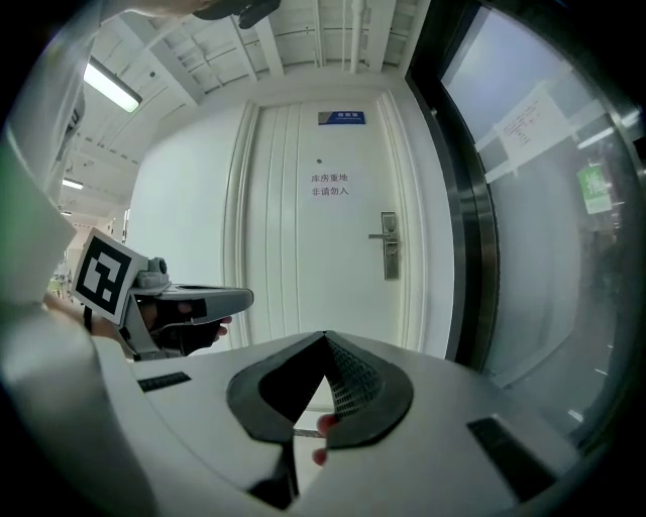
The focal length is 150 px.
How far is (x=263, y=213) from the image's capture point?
761mm

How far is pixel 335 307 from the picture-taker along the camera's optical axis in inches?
28.51

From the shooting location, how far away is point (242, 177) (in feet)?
2.424

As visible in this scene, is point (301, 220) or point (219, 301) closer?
point (219, 301)

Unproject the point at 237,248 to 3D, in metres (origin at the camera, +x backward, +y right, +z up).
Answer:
(-0.732, -0.453, 0.038)

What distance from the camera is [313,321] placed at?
2.396 feet

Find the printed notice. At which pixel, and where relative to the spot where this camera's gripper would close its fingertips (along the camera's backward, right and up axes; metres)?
(329, 185), offset (-0.633, 0.032, 0.417)

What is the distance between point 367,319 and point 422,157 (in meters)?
0.930

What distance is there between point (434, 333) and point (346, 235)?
697 mm

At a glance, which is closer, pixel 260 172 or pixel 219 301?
pixel 219 301

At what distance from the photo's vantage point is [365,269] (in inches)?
28.26

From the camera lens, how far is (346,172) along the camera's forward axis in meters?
0.735

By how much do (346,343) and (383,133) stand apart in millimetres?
1058

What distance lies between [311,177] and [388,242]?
0.517m

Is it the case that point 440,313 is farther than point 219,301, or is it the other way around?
point 440,313

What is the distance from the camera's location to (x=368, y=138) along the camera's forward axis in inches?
28.73

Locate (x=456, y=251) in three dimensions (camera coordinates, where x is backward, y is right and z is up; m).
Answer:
(-0.643, 0.684, 0.022)

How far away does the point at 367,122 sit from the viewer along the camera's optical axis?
0.732 meters
